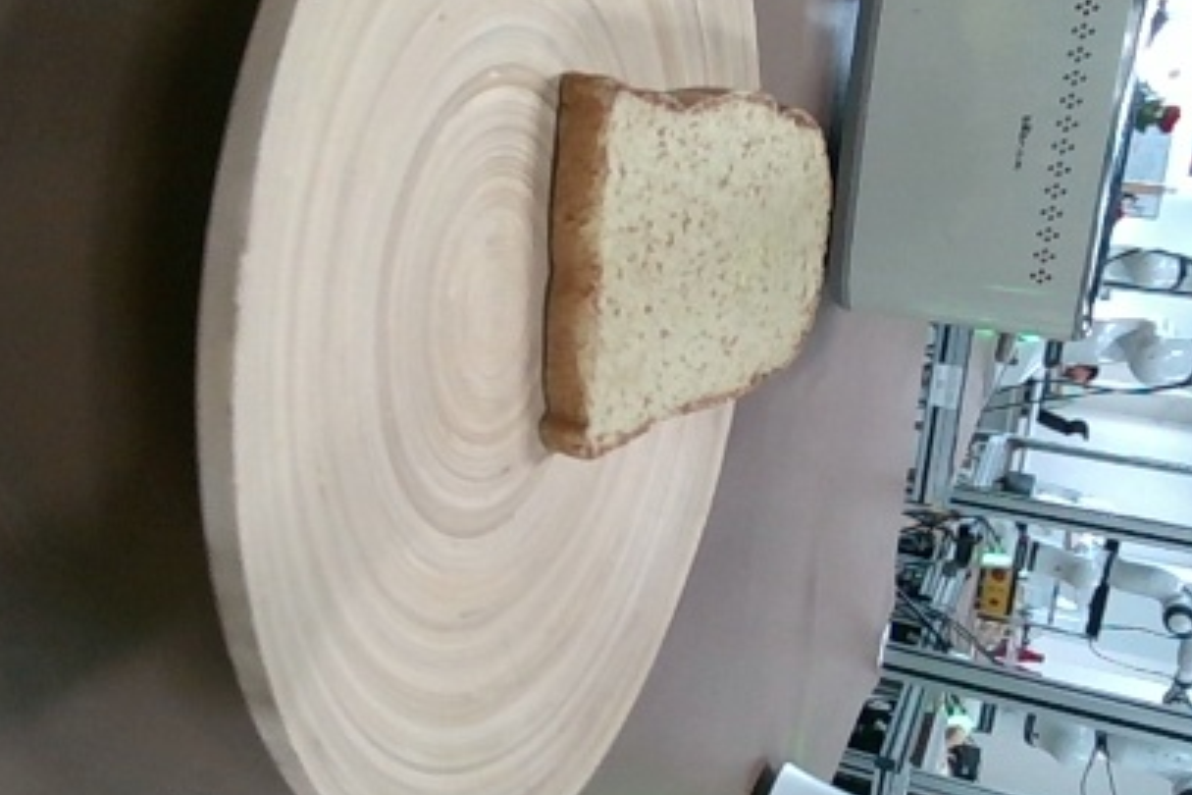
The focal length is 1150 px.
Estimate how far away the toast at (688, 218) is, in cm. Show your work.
Physical span ≈ 10.9 cm
Opposite edges: (674, 417), (698, 88)
Span in the image = sqrt((698 - 674)^2 + (417 - 88)^2) = 330 px
Distance from the camera = focal length * physical span / span in the image = 1150 * 10.9 / 330 = 38.0 cm
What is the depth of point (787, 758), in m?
1.02
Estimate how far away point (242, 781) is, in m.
0.28
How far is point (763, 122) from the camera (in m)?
0.39
